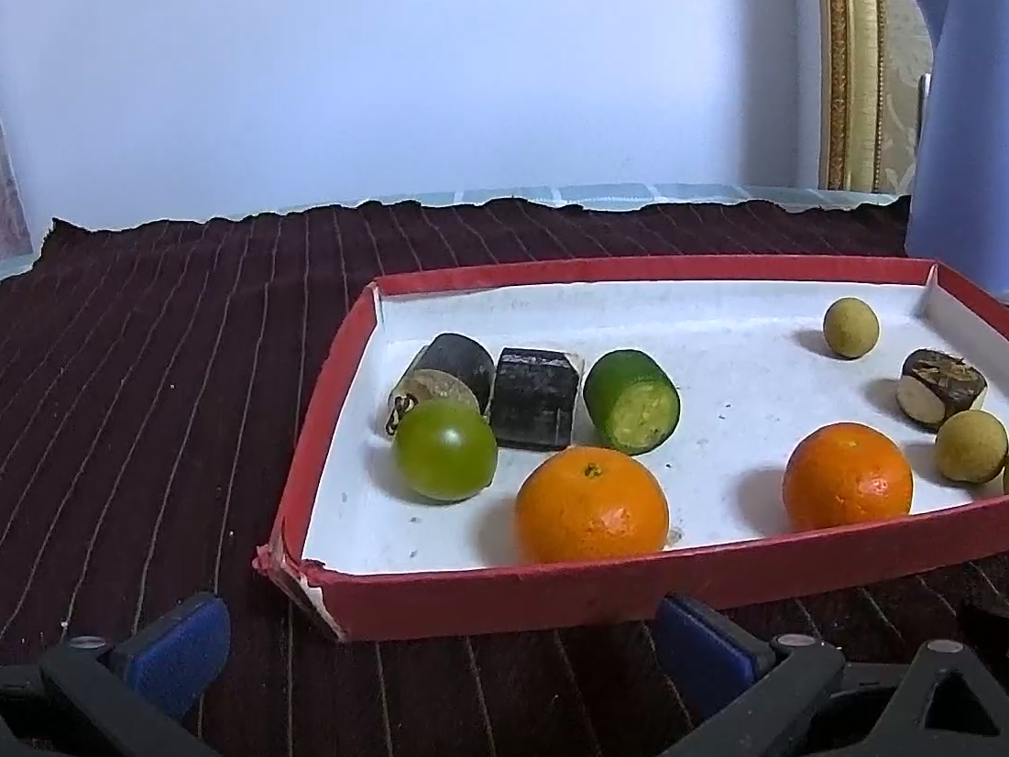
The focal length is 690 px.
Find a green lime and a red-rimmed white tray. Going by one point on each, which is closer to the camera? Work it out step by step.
Green lime: at (442, 443), depth ~ 21.8 cm
Red-rimmed white tray: at (742, 401), depth ~ 26.7 cm
Compare the depths: 21.8 < 26.7
Answer: green lime
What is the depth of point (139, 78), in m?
0.846
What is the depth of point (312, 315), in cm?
38.5
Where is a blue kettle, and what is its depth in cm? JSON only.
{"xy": [1002, 207], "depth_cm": 32.8}
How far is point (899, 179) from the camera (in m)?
0.652
